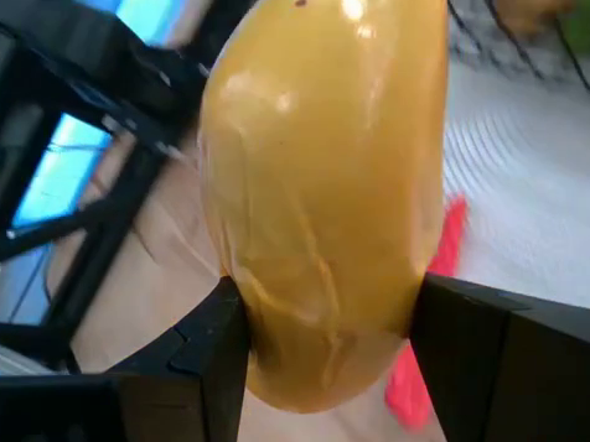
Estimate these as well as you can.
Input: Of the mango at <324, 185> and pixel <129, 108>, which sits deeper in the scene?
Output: pixel <129, 108>
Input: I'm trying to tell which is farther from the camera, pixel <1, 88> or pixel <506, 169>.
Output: pixel <1, 88>
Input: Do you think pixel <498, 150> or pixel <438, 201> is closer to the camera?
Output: pixel <438, 201>
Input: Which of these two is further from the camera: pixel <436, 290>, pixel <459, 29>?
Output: pixel <459, 29>
